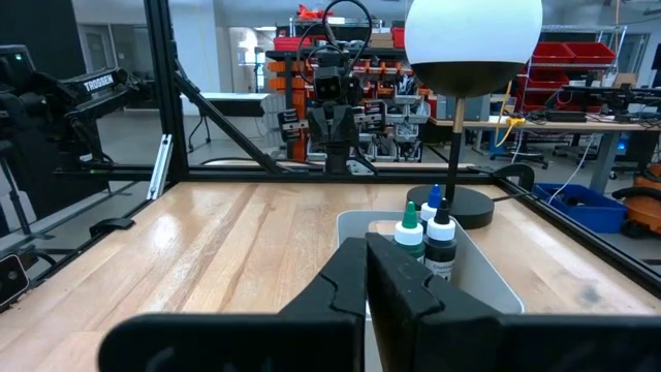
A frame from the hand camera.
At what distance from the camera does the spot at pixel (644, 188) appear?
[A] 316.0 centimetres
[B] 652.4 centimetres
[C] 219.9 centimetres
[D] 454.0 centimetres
C
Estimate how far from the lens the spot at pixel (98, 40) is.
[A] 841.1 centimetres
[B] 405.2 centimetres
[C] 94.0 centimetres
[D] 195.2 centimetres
B
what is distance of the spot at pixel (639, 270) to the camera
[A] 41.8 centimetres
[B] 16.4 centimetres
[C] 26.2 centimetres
A
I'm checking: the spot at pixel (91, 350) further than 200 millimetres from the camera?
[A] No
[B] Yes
B
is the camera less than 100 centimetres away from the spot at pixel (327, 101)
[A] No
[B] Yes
B
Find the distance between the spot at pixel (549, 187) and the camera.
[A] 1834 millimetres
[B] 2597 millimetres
B
